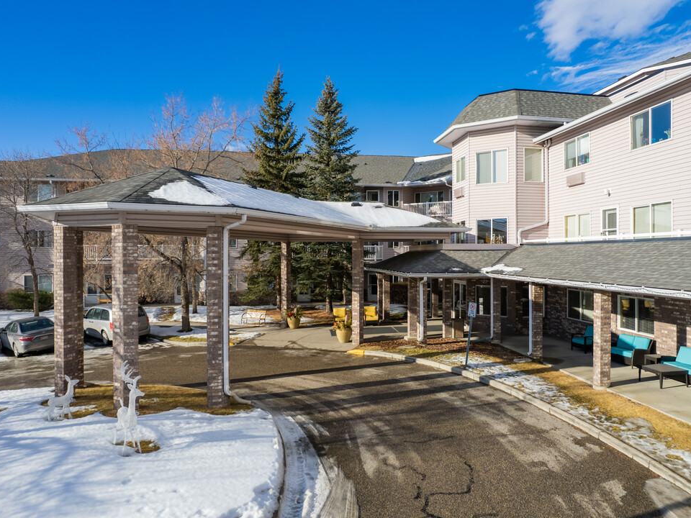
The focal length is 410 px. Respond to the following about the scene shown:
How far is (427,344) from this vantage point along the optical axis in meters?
18.5

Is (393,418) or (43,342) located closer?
(393,418)

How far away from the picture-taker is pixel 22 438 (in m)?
8.19

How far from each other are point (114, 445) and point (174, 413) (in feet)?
6.80

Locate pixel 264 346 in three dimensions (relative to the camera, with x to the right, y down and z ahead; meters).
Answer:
(-3.79, 4.11, 19.51)

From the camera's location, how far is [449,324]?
65.3 ft

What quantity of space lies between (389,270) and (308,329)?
6.66 metres

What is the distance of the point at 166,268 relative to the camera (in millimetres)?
29736

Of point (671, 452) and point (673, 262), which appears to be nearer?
point (671, 452)

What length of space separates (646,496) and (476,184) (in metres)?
16.9

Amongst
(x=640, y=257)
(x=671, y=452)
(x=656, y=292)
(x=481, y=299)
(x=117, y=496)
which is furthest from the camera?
(x=481, y=299)

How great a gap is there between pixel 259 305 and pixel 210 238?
82.0ft

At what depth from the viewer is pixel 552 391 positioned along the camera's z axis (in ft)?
38.8

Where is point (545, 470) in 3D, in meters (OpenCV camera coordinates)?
(3.72, 3.94, 7.67)

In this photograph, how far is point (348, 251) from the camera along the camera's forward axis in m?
29.4

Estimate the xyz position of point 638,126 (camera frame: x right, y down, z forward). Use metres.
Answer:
(10.88, -4.93, 15.26)

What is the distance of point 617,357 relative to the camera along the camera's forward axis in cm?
1523

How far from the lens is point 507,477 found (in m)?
7.44

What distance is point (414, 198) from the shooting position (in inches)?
1441

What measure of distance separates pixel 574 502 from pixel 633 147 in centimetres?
1397

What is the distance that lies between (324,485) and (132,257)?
6.84m

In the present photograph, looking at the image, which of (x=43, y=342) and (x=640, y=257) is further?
(x=43, y=342)

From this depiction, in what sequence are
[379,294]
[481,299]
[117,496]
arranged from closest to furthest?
1. [117,496]
2. [481,299]
3. [379,294]
